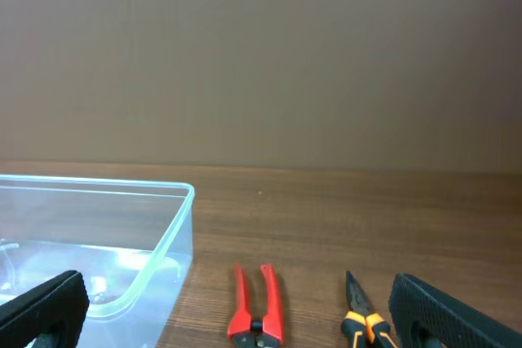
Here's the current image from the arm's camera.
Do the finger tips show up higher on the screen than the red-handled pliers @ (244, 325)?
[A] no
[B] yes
B
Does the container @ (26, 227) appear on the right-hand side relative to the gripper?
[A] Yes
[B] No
B
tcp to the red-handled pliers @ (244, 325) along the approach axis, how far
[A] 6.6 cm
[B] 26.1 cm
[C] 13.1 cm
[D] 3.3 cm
C
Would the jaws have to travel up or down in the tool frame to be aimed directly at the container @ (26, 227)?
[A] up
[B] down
B
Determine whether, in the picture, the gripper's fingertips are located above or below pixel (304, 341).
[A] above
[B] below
A
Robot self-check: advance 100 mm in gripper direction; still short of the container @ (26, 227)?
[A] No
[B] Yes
B
